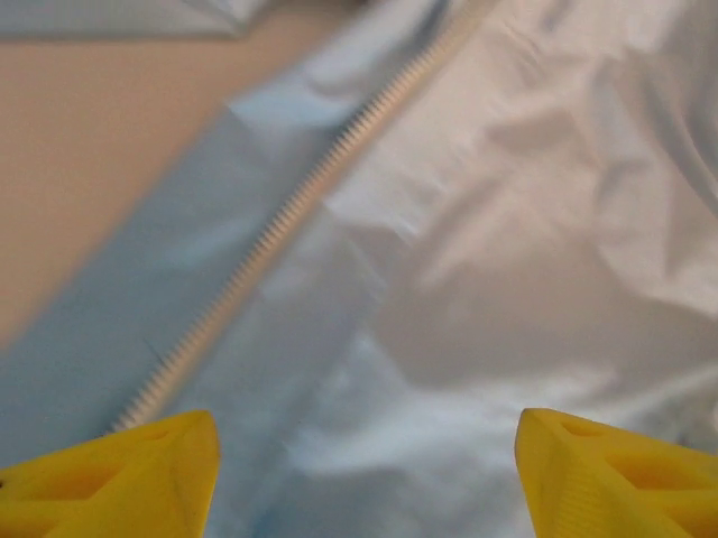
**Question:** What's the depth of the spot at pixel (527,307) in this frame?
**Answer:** Close to 21.4 cm.

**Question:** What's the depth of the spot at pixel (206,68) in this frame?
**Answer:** Close to 18.5 cm.

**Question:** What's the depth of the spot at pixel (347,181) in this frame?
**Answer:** Close to 19.5 cm.

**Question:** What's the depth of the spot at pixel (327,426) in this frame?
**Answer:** Close to 17.0 cm.

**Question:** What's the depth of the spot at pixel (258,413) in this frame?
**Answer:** Close to 16.2 cm.

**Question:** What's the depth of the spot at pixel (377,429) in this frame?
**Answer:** Close to 18.0 cm.

